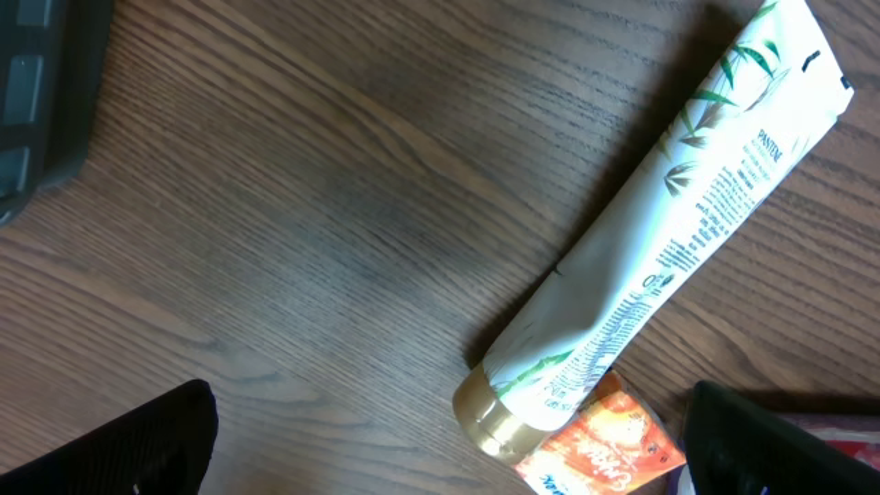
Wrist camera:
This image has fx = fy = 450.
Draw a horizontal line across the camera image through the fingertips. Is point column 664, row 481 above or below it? In the camera image, point column 664, row 481 is below the fingertips.
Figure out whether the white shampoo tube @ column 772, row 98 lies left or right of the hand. Right, no doubt.
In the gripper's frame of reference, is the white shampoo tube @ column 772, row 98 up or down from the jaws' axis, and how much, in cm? Move the gripper 5.2 cm up.
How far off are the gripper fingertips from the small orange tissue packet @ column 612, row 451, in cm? 17.0 cm in a straight line.
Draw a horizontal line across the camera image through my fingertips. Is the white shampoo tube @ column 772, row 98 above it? Yes.
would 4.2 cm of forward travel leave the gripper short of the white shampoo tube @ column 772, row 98 Yes.
